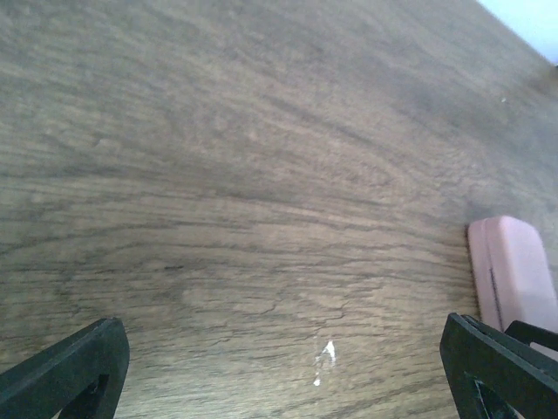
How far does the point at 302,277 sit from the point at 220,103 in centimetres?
10.4

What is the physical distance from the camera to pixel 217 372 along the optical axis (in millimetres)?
146

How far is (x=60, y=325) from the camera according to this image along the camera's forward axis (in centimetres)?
12.1

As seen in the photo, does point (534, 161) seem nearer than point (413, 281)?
No

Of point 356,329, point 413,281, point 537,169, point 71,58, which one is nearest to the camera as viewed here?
point 71,58

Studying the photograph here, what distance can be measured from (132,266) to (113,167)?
0.04 metres

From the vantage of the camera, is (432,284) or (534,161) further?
(534,161)

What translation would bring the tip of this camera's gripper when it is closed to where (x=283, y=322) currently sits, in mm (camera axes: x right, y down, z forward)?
(0, 20, 75)

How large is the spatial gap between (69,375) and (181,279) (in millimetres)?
79

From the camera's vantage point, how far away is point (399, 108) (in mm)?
286

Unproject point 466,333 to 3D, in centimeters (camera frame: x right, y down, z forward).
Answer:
(4.5, 2.9, 8.2)

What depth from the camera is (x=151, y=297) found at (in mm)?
140

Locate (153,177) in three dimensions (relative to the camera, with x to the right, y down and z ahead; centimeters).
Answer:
(-5.9, -1.6, 15.5)

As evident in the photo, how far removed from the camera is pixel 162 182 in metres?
0.16

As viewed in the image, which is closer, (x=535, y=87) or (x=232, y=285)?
(x=232, y=285)

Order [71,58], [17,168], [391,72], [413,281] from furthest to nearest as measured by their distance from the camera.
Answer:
[391,72] > [413,281] > [71,58] > [17,168]

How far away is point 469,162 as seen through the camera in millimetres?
326

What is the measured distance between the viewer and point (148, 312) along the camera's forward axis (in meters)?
0.14

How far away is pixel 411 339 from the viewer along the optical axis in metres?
0.22

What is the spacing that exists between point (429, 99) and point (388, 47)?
6.1 centimetres

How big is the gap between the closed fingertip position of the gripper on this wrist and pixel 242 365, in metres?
0.07

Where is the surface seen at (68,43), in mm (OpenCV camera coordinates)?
(-96, -75, 151)

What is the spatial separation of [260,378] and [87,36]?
0.18m

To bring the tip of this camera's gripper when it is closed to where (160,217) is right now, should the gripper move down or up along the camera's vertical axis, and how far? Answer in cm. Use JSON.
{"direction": "up", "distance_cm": 3.2}

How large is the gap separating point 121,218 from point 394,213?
0.18 meters

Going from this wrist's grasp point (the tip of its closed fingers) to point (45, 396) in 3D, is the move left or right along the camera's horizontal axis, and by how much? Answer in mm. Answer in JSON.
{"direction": "left", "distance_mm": 46}

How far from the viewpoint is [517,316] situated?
0.24m
